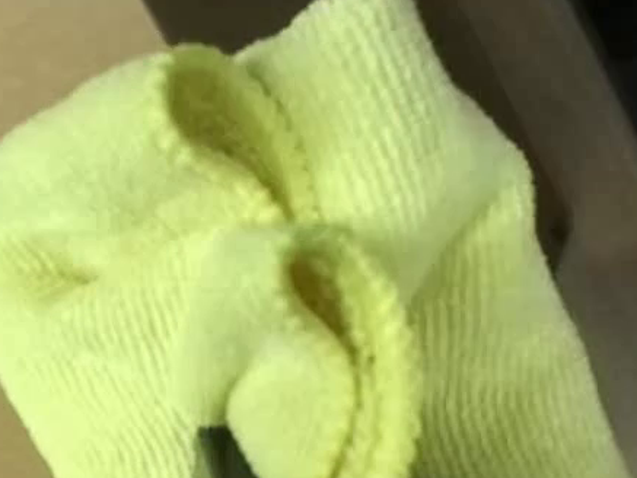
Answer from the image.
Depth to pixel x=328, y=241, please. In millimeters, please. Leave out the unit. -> 127
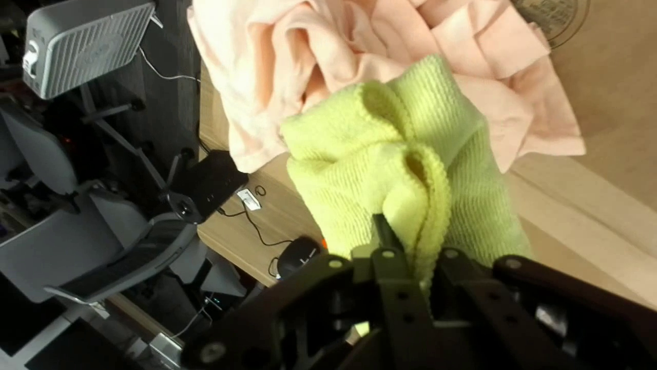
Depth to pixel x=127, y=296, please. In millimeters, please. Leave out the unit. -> 2757
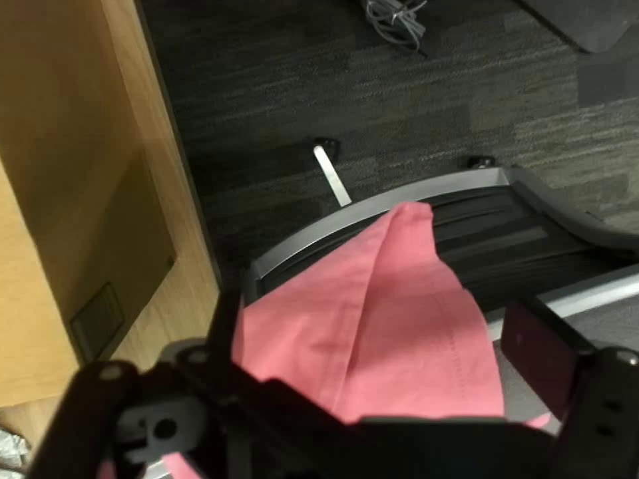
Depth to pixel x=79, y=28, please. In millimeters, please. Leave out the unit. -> 418
